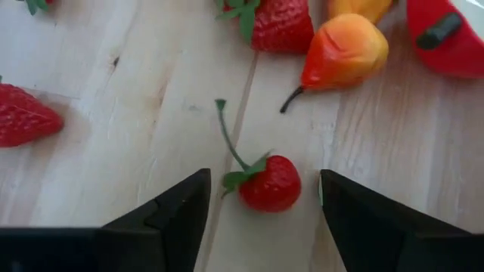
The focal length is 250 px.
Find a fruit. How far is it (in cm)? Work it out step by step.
Location: (349, 49)
Endpoints: (317, 33), (337, 87)
Apparent span = √((337 − 317)² + (87 − 33)²) = 58 px
True span ≈ 2.4 cm
Distance = focal length × true span / apparent span = 250 × 2.4 / 58 = 10.3 cm
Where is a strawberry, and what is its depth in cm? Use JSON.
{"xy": [268, 181], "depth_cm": 9.7}
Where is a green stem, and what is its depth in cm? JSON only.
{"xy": [221, 102], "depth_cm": 12.3}
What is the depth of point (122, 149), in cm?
12.5
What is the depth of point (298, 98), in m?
0.119
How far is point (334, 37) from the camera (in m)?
0.096
